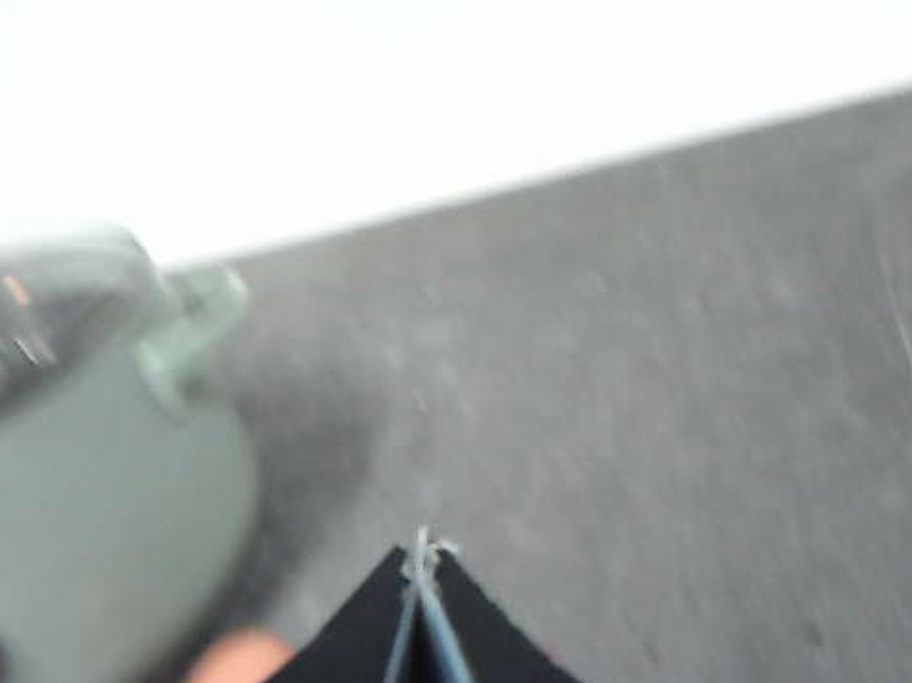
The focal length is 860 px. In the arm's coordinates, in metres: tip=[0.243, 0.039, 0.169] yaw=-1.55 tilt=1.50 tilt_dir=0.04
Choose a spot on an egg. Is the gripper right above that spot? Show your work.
Egg: pixel (235, 678)
Spot straight below the gripper: below the picture
Offset right in the picture ≈ -0.094 m
Offset up in the picture ≈ 0.111 m
Picture right, in the arm's axes = (cos(yaw), sin(yaw)) = (cos(-1.55), sin(-1.55)) = (0.021, -1.000)
Picture up, in the arm's axes = (-sin(yaw), cos(yaw)) = (1.000, 0.021)
Move = offset right × picture right + offset up × picture up = -0.094 × (0.021, -1.000) + 0.111 × (1.000, 0.021) = (0.109, 0.096) m
Target = tip + move = (0.243, 0.039) + (0.109, 0.096) = (0.352, 0.135) m
Length of the move = √(0.109² + 0.096²) = 0.145 m
Lined up (within 0.02 m)? 0.145 ≥ 0.02, so no
